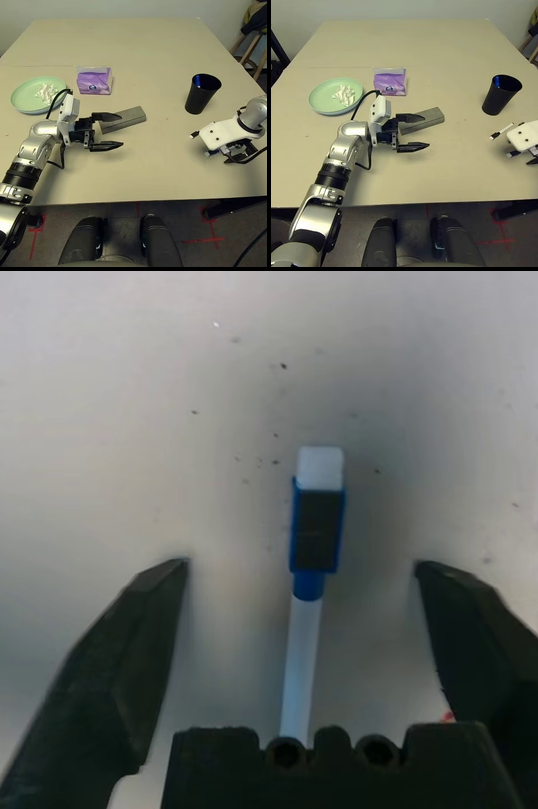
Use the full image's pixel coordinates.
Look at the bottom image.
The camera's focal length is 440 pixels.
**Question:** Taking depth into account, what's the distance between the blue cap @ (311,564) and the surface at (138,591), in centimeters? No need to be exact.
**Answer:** 5 cm

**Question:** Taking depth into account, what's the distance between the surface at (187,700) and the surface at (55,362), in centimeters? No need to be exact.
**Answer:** 11 cm

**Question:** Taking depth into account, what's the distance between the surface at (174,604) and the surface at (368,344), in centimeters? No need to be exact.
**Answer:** 8 cm

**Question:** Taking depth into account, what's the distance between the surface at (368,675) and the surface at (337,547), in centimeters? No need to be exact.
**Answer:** 5 cm

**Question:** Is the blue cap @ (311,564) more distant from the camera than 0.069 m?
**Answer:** yes

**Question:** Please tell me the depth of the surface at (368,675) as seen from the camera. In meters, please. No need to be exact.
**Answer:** 0.15 m

